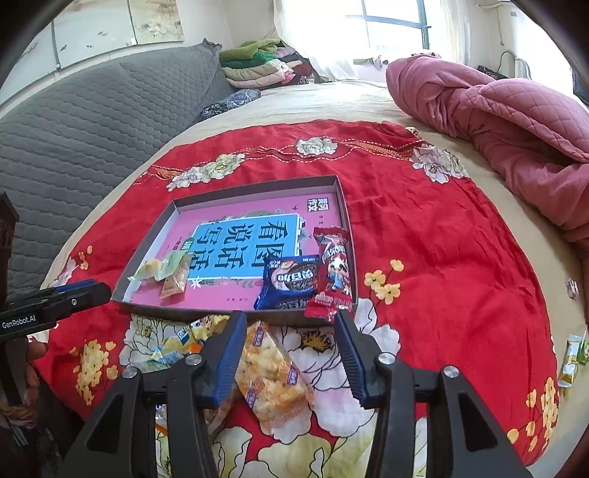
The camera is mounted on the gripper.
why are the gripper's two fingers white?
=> They're black, not white.
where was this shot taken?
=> It's a bedroom, with everything laid out on a bed.
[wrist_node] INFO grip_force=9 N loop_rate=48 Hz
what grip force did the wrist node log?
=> It logged a grip force of 9 N.
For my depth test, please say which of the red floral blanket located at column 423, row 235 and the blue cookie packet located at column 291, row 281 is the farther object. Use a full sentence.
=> Of the red floral blanket located at column 423, row 235 and the blue cookie packet located at column 291, row 281, the more remote from the camera is the red floral blanket.
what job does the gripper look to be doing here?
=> Probably sorting snacks into a box
